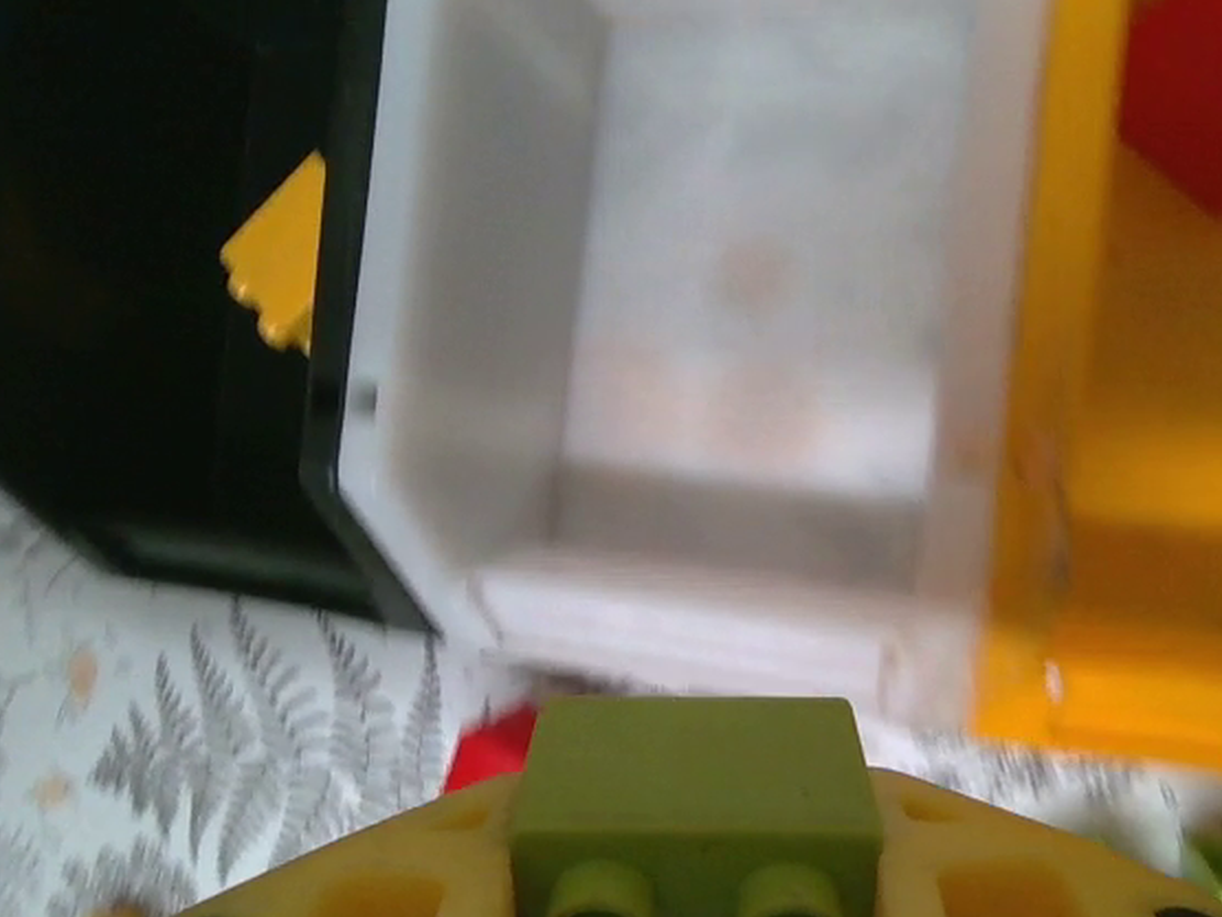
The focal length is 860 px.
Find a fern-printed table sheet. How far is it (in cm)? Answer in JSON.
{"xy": [172, 742], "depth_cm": 28.2}
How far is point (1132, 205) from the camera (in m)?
0.19
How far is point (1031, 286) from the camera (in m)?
0.13
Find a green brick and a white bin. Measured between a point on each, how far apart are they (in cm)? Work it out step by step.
Green brick: pixel (700, 836), depth ≈ 7.1 cm
White bin: pixel (695, 227), depth ≈ 22.6 cm
Offset in the image plane ≈ 9.8 cm
Depth offset = 22.6 − 7.1 = 15.5 cm
Distance = √(offset in the image plane² + depth offset²) = √(9.8² + 15.5²) = 18.3 cm
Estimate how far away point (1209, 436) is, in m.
0.19
